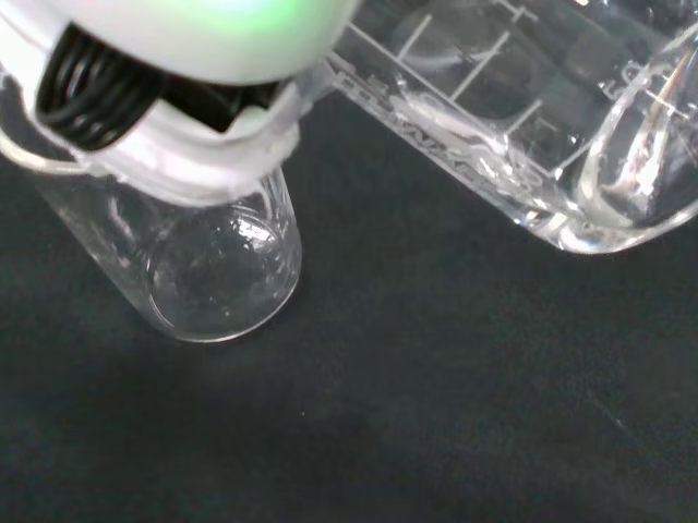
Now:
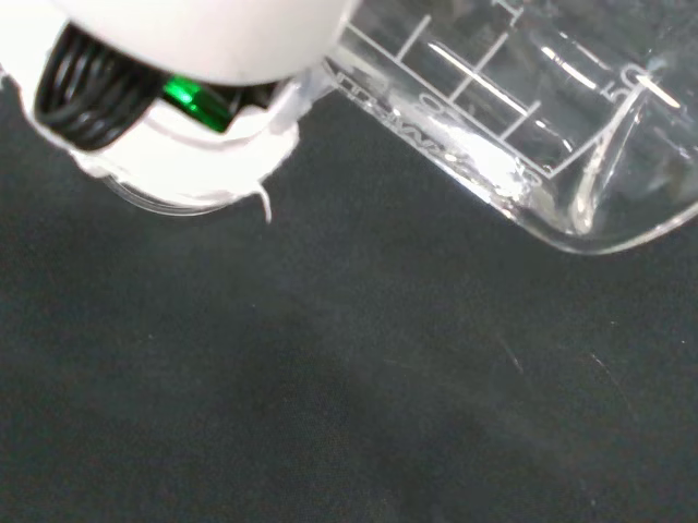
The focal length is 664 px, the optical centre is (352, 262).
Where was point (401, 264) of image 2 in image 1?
[458, 339]
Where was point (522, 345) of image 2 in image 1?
[623, 402]
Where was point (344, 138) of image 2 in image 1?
[376, 229]
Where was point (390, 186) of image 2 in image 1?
[432, 263]
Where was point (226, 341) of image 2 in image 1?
[282, 456]
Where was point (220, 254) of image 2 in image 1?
[267, 368]
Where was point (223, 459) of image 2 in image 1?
out of view
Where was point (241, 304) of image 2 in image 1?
[293, 415]
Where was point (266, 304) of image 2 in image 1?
[319, 410]
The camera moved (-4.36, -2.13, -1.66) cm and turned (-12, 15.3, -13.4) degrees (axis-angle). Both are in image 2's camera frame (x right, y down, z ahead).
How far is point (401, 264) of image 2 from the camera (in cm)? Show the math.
In image 1: (458, 339)
Lens distortion: small
Without the rotation = (458, 339) rotated by (12, -15.3, 13.4) degrees = (276, 201)
Shift in x = 276 − 401 = -125 px
Pixels from centre = 276 − 352 = -76 px
Depth = (focal length × move right − pixels from centre × move ahead) ÷ shift = (664 × (-4.36) − (-76) × (-1.66)) ÷ (-125) = (-2895.04 − 126.16) ÷ (-125) = -3021.2 ÷ (-125) = 24.2 cm
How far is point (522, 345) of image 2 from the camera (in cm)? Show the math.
In image 1: (623, 402)
Lens distortion: small
Without the rotation = (623, 402) rotated by (12, -15.3, 13.4) degrees = (409, 291)
Shift in x = 409 − 522 = -113 px
Pixels from centre = 409 − 352 = 57 px
Depth = (focal length × move right − pixels from centre × move ahead) ÷ shift = (664 × (-4.36) − 57 × (-1.66)) ÷ (-113) = (-2895.04 − (-94.62)) ÷ (-113) = -2800.42 ÷ (-113) = 24.8 cm
